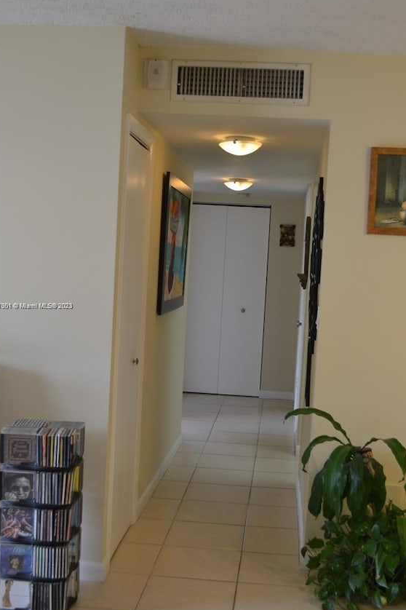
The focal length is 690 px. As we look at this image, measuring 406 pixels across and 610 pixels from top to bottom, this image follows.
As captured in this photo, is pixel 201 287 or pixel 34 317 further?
pixel 201 287

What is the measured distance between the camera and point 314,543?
3151 mm

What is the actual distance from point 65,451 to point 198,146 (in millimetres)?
2267

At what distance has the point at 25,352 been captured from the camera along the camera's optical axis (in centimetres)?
319

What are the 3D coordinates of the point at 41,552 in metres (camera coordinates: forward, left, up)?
(2.79, 0.65, -0.99)

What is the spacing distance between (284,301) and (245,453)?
2.49m

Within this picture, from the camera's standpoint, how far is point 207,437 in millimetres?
5830

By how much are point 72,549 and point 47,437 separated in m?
0.50

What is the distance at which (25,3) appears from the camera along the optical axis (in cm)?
283

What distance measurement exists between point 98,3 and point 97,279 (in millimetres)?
1149

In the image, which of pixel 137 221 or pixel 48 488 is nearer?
pixel 48 488

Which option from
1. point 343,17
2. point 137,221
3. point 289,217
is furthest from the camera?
point 289,217

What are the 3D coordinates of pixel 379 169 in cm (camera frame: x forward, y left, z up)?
(323, -83, 64)

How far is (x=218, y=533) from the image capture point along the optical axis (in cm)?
381

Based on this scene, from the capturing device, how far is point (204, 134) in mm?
3875

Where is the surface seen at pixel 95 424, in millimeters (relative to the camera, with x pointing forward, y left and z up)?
(3165, 490, -543)

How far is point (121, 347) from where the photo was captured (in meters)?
3.36

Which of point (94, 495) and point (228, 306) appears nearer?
point (94, 495)

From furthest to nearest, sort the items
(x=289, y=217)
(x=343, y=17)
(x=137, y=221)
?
(x=289, y=217) > (x=137, y=221) > (x=343, y=17)

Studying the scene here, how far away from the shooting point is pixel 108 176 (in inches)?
122

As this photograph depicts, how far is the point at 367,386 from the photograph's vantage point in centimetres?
330

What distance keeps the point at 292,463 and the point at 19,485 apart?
2823 millimetres

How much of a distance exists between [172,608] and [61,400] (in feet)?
3.35
